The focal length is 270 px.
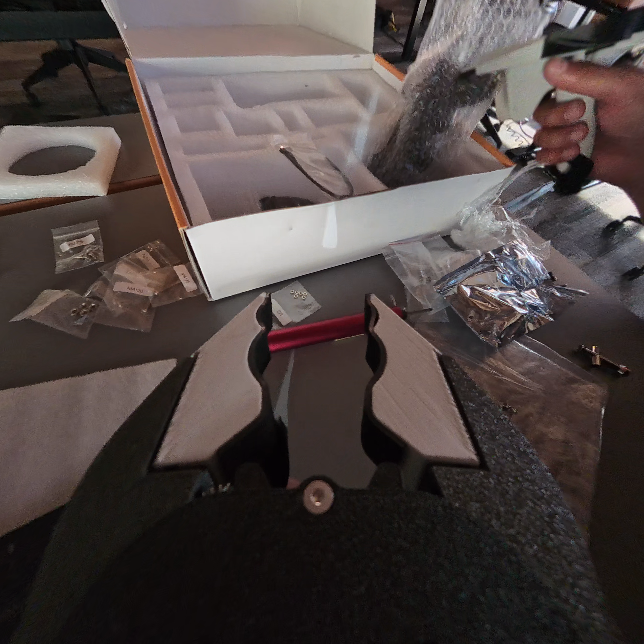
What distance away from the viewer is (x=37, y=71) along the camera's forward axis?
1.484 metres

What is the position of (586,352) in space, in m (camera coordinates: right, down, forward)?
(0.267, 0.031, 0.272)

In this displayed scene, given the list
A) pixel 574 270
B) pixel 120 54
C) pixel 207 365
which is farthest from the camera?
pixel 120 54

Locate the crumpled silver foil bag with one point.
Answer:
(494,300)

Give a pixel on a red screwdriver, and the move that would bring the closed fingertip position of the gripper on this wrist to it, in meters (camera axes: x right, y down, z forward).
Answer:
(314, 333), offset (-0.007, 0.024, 0.083)

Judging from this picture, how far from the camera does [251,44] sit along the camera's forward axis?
1.448 feet

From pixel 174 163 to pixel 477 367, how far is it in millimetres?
335

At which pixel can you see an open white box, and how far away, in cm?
(299, 240), 23.9 cm

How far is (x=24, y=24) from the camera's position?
65.8 centimetres

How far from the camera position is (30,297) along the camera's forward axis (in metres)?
0.237

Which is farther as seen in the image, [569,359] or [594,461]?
[569,359]

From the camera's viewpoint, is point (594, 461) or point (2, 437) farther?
point (594, 461)

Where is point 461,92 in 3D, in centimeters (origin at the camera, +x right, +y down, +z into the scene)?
(14.0, -23.1, 27.1)

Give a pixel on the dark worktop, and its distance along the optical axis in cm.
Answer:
(104, 341), 22.6 cm

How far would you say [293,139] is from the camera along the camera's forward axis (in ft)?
0.916

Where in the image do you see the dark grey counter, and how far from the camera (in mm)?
(331, 383), 231 mm

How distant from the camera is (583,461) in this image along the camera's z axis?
8.69 inches

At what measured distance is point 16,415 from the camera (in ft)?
0.620

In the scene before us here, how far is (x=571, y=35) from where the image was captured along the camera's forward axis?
223 millimetres

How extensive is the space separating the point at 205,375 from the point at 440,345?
23.1 cm

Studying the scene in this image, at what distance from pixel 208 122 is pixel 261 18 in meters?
0.436

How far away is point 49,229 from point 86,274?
0.077m
